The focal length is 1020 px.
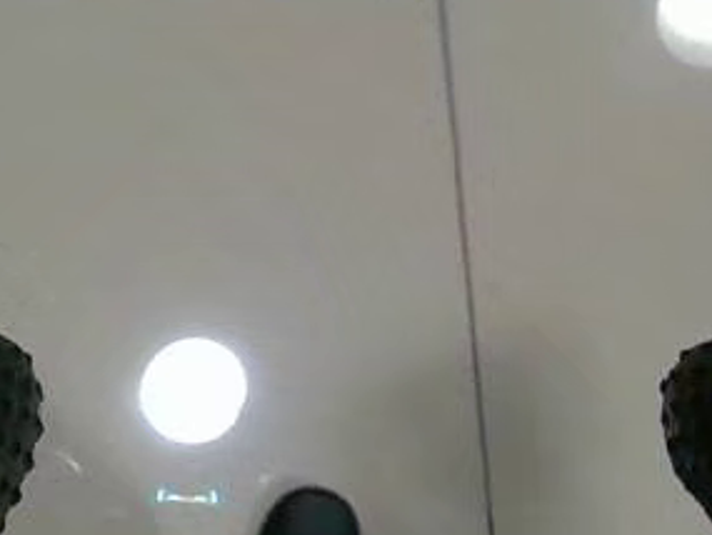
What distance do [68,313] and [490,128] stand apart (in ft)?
0.96

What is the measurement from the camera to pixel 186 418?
0.62 meters

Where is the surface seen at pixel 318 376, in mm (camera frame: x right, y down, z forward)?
(-24, 67, 624)

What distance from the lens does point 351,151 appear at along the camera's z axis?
0.64 m

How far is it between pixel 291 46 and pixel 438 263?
0.17 meters

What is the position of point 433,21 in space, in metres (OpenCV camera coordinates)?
(0.049, -0.159, 0.650)

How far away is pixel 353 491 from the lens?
2.017ft

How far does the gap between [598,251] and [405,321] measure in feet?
0.42

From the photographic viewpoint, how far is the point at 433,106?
64.4 centimetres

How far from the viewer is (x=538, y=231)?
63.5 cm

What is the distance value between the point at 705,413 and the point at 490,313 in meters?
0.54

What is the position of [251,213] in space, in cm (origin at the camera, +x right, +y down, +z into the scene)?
(-6.8, -3.4, 63.4)

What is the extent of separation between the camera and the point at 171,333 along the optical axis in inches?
24.66

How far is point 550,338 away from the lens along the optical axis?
627mm

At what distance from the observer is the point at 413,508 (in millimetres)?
615

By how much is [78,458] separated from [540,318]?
300mm

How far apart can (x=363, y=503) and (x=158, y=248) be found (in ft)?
0.67

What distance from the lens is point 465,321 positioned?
2.063 feet
